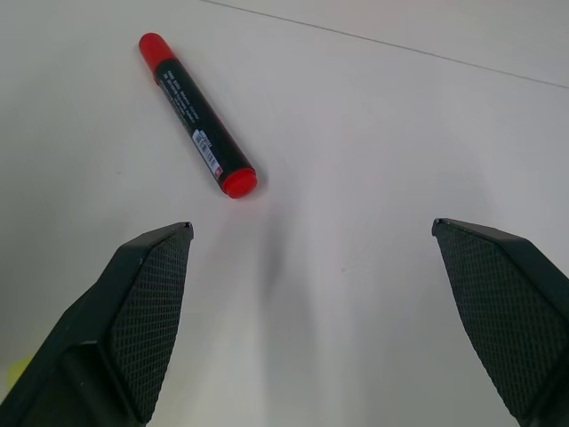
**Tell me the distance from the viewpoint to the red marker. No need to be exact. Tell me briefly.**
0.17 m or so.

